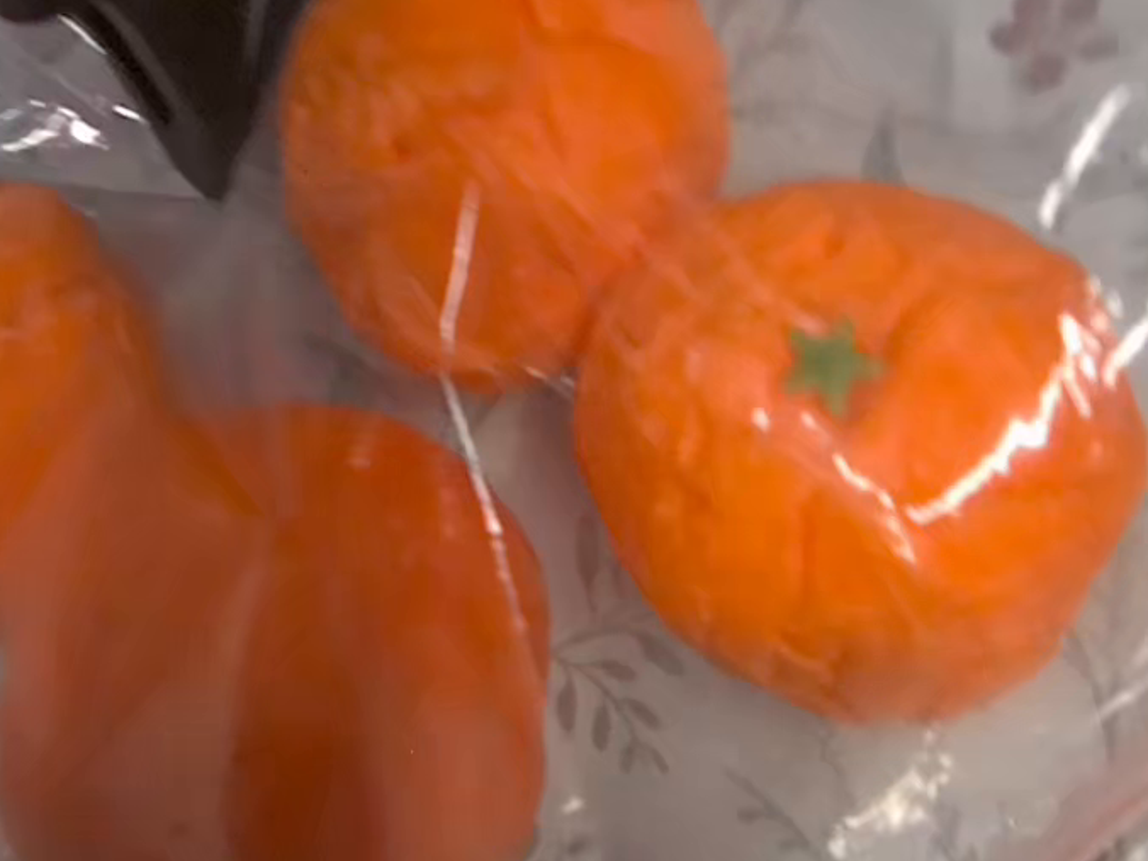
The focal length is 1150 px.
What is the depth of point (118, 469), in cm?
16.6
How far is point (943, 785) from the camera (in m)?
0.158
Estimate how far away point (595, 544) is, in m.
0.185
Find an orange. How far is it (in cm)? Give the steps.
Position in the image: (860, 442)
Opposite edges: (611, 297), (1094, 578)
Span in pixels = sqrt((1094 - 611)^2 + (578 - 297)^2) = 559 px
Actual span: about 6.3 cm
Distance from the camera = focal length * actual span / span in pixels = 1150 * 6.3 / 559 = 13.0 cm
